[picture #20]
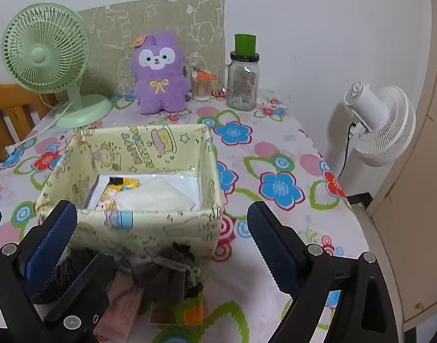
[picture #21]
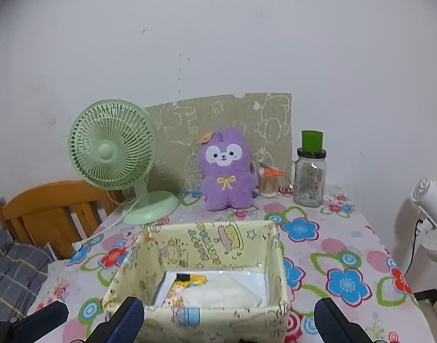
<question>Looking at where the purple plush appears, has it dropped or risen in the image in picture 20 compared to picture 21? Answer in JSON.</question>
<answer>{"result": "risen"}</answer>
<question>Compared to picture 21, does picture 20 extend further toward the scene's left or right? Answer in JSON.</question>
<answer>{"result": "right"}</answer>
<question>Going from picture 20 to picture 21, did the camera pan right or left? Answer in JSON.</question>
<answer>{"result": "left"}</answer>
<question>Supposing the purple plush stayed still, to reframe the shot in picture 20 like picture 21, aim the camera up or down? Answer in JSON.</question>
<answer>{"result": "up"}</answer>
